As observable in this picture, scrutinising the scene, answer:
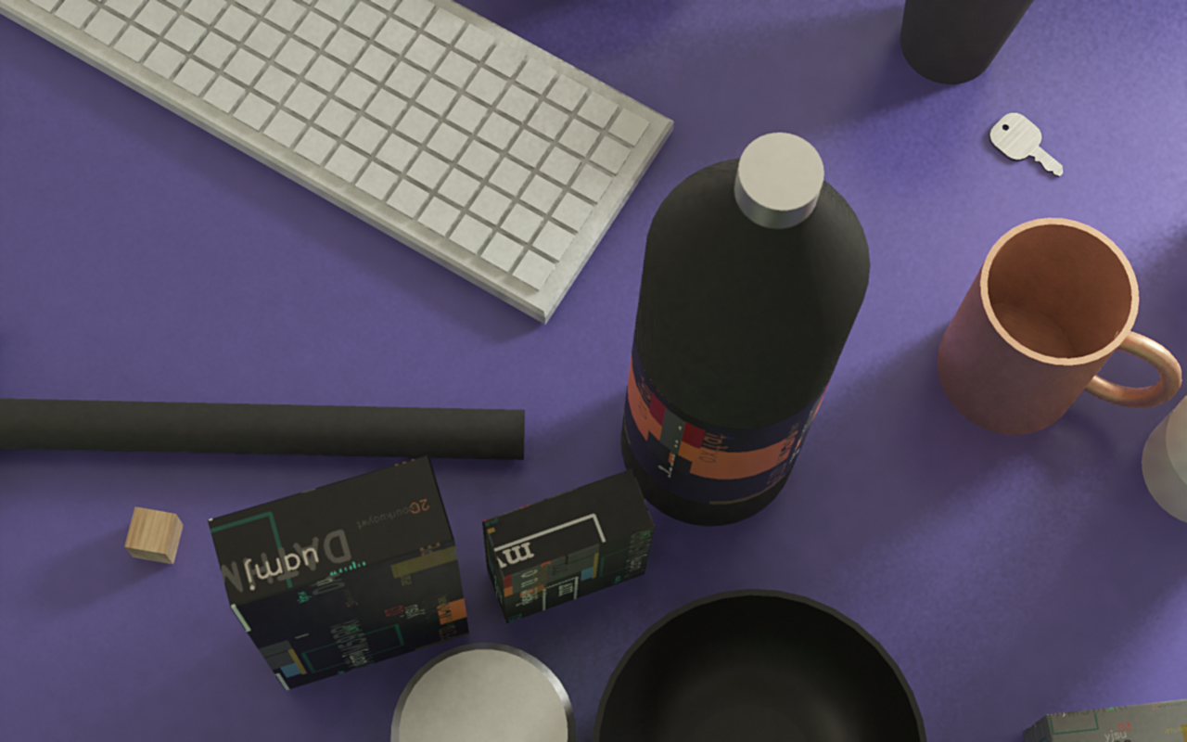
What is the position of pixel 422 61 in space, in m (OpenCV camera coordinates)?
(-0.090, -0.163, 1.021)

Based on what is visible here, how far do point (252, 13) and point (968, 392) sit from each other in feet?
1.395

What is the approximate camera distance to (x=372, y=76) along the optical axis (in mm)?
1017

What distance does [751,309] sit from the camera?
0.720 meters

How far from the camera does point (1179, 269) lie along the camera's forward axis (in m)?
1.011

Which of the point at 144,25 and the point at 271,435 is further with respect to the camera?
the point at 144,25

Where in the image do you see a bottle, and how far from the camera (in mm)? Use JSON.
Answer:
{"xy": [739, 329], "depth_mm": 727}

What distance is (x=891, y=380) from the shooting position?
985 millimetres

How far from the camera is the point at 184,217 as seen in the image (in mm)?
1005

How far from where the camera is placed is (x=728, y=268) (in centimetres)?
71.2

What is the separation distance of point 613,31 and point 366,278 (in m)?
0.194

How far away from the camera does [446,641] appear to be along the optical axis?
3.063 ft

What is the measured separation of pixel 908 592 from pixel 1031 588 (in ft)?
0.200

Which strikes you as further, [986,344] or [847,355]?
[847,355]

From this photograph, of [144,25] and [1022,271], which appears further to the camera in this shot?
[144,25]

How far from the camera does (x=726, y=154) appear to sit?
3.367 ft

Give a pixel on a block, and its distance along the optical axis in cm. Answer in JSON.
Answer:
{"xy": [154, 535], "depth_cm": 92.7}

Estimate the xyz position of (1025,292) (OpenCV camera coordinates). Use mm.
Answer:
(219, -40, 982)

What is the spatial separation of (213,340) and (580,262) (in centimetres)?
19.0
